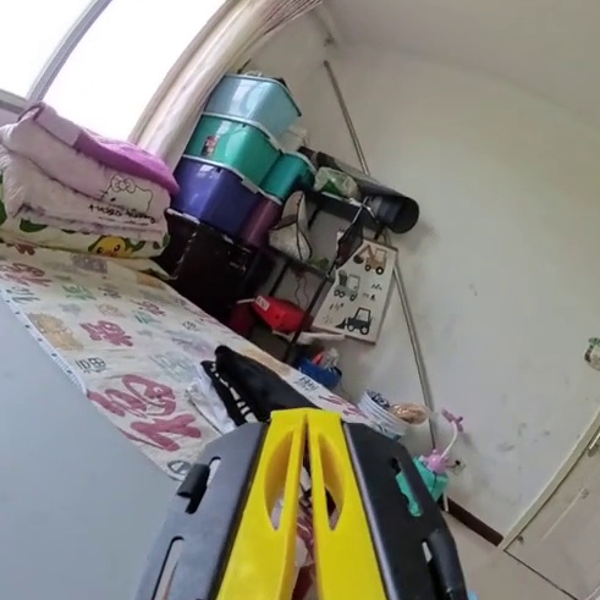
Prompt: what is distance of point (114, 224) to the camera
Response: 1.37 metres

Prompt: In the actual world, point (341, 372) is how far from point (269, 179)?
Response: 1.40 metres

Prompt: I'm trying to tell which is farther from the camera, point (556, 502) or point (32, 304).
Response: point (556, 502)

Prompt: How far does the camera sit from point (501, 416)?
Response: 1.95 metres

Prompt: In the actual world, point (530, 295) is how far from point (501, 416)?
Response: 0.83 metres

Prompt: What is the Euclidean distance between point (114, 224) and point (556, 502)?
Response: 3.11 metres

Prompt: Estimate depth: point (341, 372).
Response: 2.36 metres

